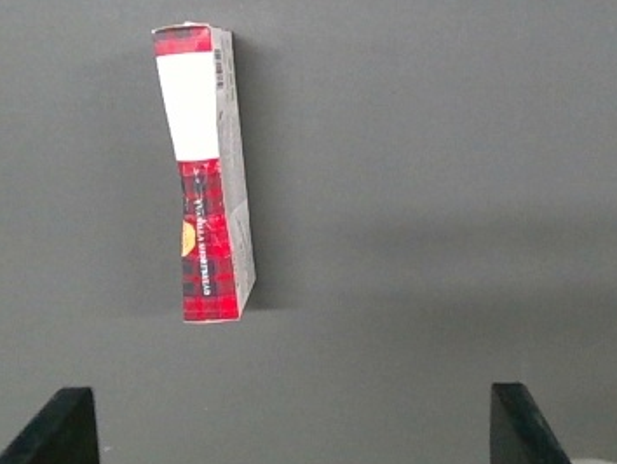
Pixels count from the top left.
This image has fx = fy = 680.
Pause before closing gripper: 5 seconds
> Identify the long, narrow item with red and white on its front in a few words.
A cardboard box
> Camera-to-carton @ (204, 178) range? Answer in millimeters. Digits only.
472
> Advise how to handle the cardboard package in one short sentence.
Grip it gently across its narrow width so it isn't crushed.
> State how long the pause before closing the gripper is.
5 seconds
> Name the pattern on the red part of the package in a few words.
Red and black plaid
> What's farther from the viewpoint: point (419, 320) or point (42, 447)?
point (419, 320)
